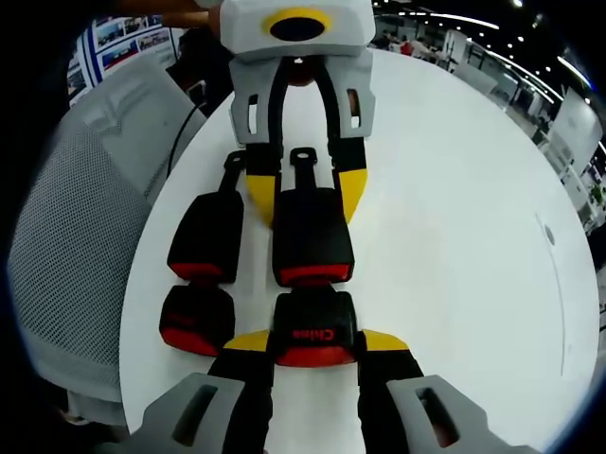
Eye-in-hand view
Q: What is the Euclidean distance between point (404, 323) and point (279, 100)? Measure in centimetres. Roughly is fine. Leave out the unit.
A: 18
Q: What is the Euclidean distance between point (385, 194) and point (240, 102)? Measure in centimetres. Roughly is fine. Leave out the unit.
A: 16
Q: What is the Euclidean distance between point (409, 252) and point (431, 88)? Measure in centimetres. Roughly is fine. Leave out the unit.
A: 63
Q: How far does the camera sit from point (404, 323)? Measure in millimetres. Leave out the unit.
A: 129
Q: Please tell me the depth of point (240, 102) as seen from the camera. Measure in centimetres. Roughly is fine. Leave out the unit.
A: 11
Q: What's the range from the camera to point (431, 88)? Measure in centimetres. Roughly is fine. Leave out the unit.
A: 43
